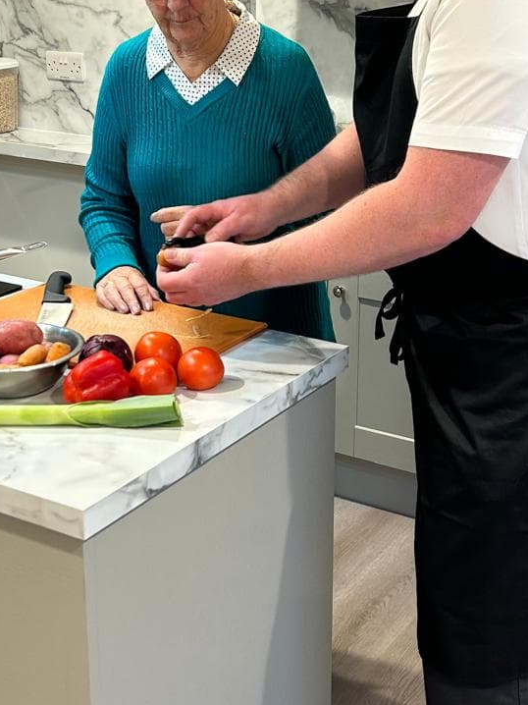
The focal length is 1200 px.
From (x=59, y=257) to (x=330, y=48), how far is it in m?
1.09

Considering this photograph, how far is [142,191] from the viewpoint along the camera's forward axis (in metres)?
2.26

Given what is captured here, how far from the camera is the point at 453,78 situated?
1.42m

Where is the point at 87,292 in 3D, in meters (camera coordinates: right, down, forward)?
(-0.31, -0.11, 2.10)

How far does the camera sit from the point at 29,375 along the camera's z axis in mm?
1565

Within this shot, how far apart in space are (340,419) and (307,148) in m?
1.25

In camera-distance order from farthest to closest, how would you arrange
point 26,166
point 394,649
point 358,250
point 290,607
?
point 26,166 > point 394,649 > point 290,607 > point 358,250

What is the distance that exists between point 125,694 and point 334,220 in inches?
25.6

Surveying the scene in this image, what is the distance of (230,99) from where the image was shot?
2141mm

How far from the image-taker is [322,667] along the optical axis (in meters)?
1.99

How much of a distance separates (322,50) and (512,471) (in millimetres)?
2227

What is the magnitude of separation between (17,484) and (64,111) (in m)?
2.74

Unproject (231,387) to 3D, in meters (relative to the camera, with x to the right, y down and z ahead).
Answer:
(-0.05, 0.05, 1.67)

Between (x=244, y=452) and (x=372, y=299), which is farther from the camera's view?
(x=372, y=299)

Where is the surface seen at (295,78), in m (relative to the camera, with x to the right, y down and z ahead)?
(0.06, -0.50, 2.15)

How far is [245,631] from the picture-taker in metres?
1.74

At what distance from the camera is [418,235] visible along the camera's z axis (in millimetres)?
1474

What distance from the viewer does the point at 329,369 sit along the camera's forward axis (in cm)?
179

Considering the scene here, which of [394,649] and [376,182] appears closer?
[376,182]

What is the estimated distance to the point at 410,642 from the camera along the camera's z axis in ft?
8.86

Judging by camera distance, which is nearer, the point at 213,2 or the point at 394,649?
the point at 213,2

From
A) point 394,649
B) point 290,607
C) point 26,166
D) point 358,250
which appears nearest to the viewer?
point 358,250

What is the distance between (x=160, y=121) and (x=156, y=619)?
1.01m
